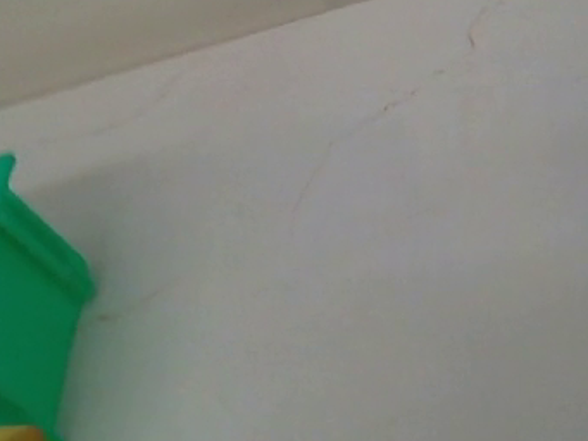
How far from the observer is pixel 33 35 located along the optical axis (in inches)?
21.79

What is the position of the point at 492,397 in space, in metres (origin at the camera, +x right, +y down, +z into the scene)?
(0.074, 0.066, 0.245)

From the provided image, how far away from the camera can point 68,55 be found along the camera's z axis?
56.4 cm

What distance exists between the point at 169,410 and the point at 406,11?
0.918 ft

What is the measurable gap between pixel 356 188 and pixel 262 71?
0.469ft

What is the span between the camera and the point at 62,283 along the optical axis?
13.74 inches

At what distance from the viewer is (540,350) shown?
0.25 metres

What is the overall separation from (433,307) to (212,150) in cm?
18.9

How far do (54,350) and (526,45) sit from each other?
0.29 metres

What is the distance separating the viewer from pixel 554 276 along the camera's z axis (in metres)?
0.27

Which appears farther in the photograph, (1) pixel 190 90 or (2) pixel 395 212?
(1) pixel 190 90

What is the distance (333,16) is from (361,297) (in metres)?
0.24

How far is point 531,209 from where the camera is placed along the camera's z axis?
0.956 feet

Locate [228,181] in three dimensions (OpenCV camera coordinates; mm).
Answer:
(-36, -22, 391)

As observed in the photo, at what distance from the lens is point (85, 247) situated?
1.331 ft

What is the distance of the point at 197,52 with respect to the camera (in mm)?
502

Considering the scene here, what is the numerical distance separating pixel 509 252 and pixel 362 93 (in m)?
0.15

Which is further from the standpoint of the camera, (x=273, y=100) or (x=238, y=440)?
(x=273, y=100)

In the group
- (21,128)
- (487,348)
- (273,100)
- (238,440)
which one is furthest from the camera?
(21,128)

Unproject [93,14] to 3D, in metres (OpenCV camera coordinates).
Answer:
(-0.149, -0.155, 0.530)

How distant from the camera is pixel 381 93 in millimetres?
385

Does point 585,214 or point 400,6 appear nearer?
point 585,214

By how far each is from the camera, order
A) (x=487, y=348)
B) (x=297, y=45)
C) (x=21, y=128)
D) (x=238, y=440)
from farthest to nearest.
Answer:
(x=21, y=128) > (x=297, y=45) > (x=238, y=440) > (x=487, y=348)
